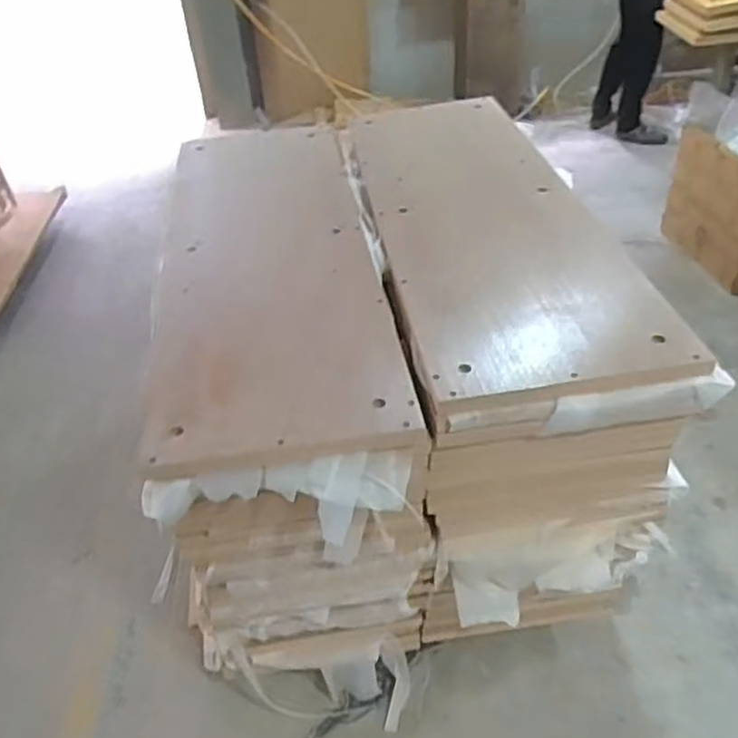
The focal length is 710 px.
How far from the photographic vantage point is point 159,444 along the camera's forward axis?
3.186ft

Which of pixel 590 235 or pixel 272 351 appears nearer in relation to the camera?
pixel 272 351

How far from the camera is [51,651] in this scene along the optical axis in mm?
1578

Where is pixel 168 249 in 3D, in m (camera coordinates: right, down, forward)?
(-0.401, -0.238, 1.400)

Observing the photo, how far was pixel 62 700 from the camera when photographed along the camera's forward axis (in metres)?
1.49

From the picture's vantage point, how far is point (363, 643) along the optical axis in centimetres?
135.1

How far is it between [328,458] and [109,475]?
107.4cm

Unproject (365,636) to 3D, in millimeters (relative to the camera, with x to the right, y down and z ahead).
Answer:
(-6, 513, 1341)

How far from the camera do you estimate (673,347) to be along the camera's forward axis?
3.412 feet

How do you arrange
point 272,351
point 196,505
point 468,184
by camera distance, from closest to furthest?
point 196,505 → point 272,351 → point 468,184

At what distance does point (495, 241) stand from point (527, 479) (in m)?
0.45

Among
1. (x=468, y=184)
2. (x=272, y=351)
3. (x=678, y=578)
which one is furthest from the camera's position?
(x=678, y=578)

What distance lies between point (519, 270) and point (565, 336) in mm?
218

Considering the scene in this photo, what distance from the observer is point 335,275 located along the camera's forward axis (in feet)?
4.26

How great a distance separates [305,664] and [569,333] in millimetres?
818

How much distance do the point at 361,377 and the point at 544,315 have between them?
315 millimetres

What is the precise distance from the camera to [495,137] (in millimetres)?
1600

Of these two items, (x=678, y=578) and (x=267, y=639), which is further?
(x=678, y=578)

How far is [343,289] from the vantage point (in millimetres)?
1259

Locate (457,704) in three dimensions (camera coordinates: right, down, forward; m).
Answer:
(0.178, 0.677, 1.410)

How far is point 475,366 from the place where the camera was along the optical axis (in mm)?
1043

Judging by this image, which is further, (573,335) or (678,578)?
(678,578)

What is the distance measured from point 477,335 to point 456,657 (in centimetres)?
77.0
